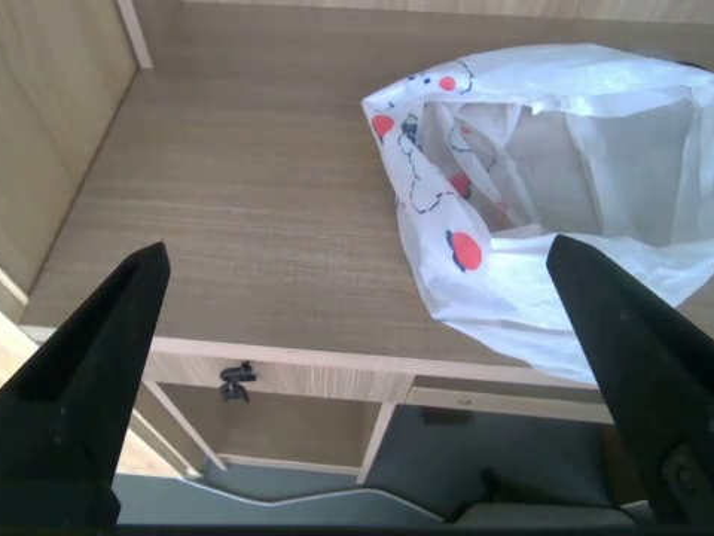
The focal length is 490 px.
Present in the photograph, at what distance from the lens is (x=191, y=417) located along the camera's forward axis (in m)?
0.690

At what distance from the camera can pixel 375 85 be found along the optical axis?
549 mm

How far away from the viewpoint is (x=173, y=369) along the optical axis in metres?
0.459

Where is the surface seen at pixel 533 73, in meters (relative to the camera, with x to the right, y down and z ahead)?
(0.146, -0.162, 0.432)

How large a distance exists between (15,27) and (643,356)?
431 millimetres

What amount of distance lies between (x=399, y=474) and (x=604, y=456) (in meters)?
0.413

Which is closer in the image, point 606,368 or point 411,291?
point 606,368

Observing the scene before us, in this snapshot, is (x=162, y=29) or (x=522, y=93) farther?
(x=162, y=29)

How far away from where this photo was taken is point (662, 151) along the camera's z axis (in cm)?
45.5

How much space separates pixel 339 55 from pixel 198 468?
2.524 feet

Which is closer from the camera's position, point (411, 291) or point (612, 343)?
point (612, 343)

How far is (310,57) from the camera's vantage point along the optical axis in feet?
1.883

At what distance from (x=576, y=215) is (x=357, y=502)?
74.2cm

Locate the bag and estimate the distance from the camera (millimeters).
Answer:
[579, 177], 478 millimeters

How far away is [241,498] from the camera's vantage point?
3.105 ft

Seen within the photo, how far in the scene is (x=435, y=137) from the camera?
1.556ft

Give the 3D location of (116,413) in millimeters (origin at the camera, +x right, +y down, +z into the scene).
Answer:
(-48, 29, 95)

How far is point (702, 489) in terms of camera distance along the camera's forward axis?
0.083 meters
